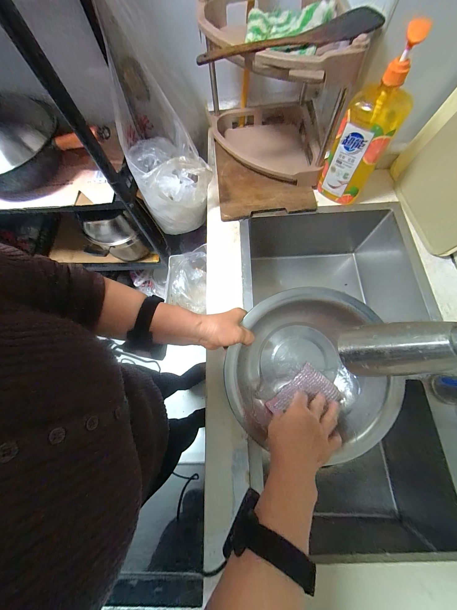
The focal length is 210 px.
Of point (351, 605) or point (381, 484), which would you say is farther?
point (381, 484)

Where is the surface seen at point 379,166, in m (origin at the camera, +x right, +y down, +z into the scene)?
(0.431, -0.394, 0.600)

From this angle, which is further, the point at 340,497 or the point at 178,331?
the point at 340,497

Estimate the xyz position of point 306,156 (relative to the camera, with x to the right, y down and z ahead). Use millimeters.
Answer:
(228, -435, 619)

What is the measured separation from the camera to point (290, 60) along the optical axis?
1.243 ft

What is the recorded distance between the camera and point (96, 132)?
0.490m

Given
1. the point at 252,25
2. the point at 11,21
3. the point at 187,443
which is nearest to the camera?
the point at 11,21

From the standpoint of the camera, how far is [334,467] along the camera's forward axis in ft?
1.777

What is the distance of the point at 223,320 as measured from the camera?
13.04 inches

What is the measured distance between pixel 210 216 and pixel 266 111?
0.395 m

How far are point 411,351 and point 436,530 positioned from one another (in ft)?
1.880

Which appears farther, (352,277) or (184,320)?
(352,277)

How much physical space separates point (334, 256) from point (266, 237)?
0.264 meters

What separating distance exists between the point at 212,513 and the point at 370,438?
0.303 m

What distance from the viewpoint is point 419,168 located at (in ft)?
1.686

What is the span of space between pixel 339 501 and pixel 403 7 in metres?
0.994

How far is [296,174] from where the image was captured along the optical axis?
0.568m

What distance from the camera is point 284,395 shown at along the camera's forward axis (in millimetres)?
409

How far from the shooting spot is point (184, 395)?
120.0 cm

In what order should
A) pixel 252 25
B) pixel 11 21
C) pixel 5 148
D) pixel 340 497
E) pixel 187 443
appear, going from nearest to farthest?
pixel 11 21 < pixel 252 25 < pixel 340 497 < pixel 5 148 < pixel 187 443

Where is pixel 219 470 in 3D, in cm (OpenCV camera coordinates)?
(-1.7, 31.6, 40.1)

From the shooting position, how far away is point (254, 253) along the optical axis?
2.443 feet

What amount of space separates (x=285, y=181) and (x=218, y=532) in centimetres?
79.4
